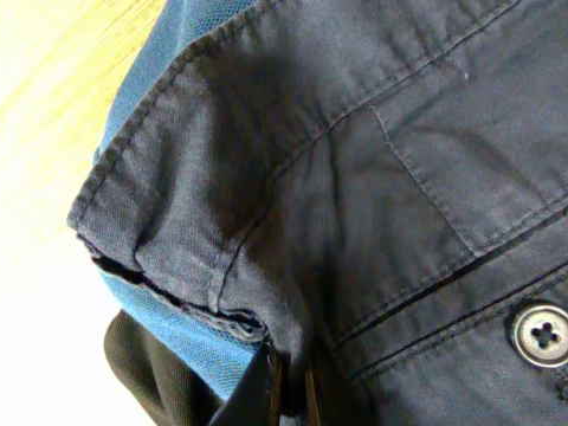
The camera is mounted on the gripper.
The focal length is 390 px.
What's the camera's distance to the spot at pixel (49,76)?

The depth is 24.8 cm.

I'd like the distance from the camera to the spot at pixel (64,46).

I'd say 24.5 cm.

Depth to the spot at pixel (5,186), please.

25.5 cm, roughly.

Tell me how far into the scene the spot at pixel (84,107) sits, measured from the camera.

Depth: 22.9 cm.

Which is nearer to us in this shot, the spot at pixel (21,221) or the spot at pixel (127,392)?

Should be the spot at pixel (127,392).

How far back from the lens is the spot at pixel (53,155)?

It's roughly 23.6 cm from the lens.

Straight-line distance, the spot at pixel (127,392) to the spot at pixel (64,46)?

Looks like 20.9 cm.

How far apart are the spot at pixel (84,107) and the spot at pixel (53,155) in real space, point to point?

Just about 3.6 cm.

